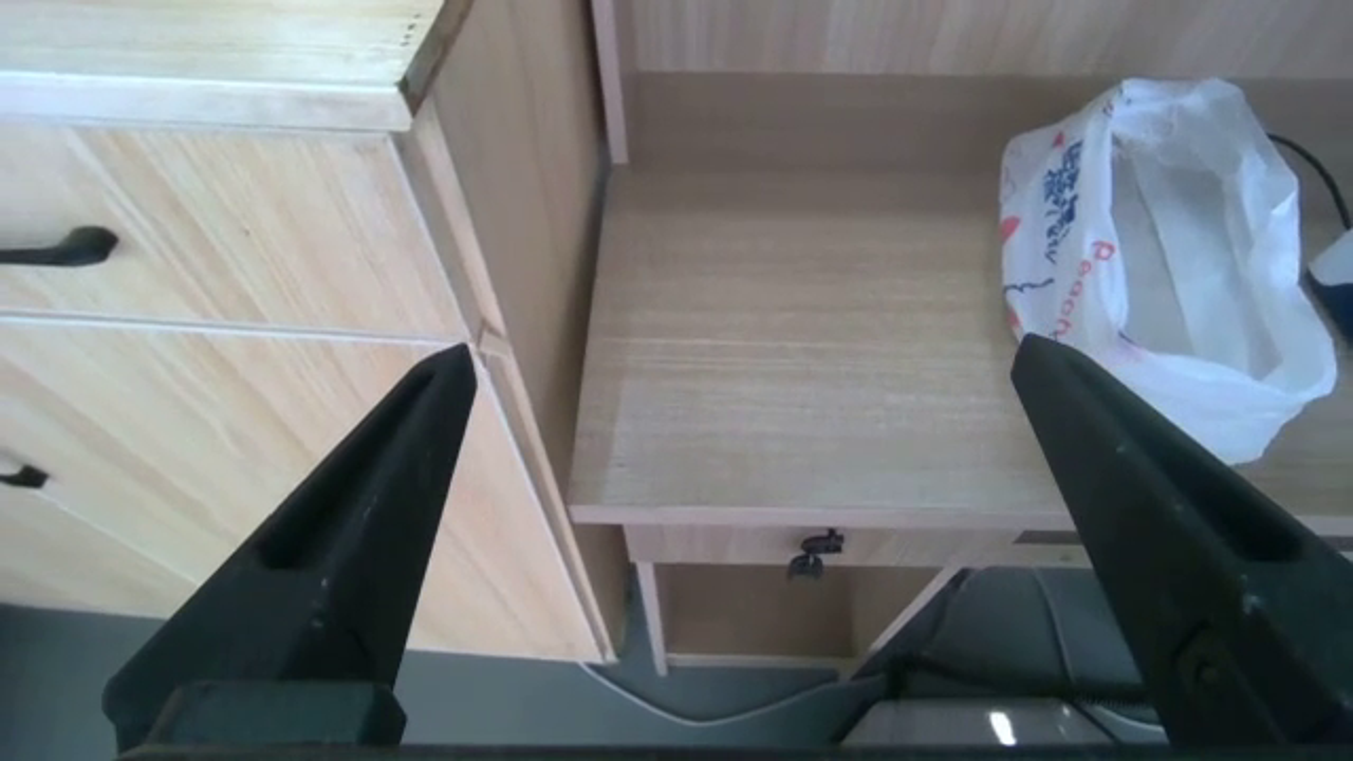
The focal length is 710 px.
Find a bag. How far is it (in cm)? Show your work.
Pixel: (1174, 252)
Opposite edges: (1007, 310), (1300, 247)
Apparent span = √((1300 - 1007)² + (310 - 247)²) = 300 px
Physical span ≈ 22.0 cm
Distance = focal length × physical span / apparent span = 710 × 22.0 / 300 = 52.1 cm
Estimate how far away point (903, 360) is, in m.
0.50
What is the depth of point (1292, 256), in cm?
49.3
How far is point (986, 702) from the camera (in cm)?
103.0
